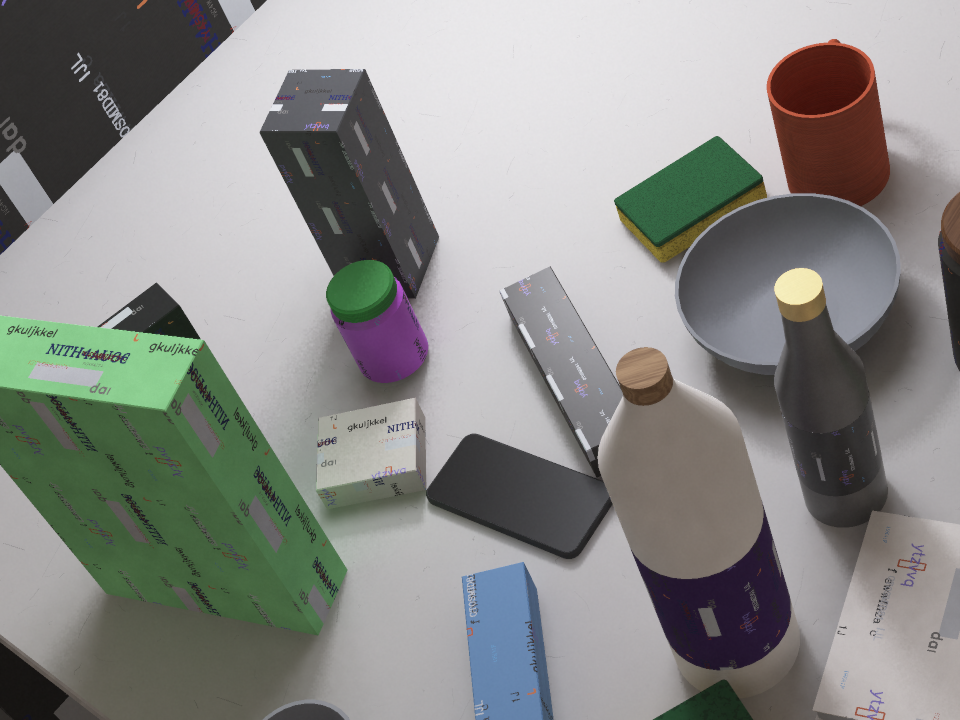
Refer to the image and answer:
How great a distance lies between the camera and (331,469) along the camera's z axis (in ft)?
4.69

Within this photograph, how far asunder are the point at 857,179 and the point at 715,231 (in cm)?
12.3

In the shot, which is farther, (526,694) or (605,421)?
(605,421)

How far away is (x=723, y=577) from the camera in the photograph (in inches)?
44.30

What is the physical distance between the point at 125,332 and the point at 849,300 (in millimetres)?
562

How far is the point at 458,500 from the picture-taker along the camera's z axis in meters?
1.40

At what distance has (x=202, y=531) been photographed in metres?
1.29

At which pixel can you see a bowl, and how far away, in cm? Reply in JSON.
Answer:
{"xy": [772, 246], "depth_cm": 145.8}

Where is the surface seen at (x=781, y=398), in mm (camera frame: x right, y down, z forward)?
(200, 26, 1210)

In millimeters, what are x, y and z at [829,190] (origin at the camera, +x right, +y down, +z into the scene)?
(281, -136, 1466)

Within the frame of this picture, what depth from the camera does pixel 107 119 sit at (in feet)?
5.86

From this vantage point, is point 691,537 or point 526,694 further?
point 526,694

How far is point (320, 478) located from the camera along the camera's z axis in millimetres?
1426

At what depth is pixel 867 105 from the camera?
1.41 metres

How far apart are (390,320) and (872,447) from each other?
0.41m

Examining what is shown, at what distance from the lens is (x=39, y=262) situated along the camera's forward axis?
172.6cm

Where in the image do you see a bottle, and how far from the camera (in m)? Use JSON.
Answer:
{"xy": [826, 408], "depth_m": 1.193}

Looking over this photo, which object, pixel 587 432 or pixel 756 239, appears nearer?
pixel 587 432

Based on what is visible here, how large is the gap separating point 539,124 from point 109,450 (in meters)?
0.58
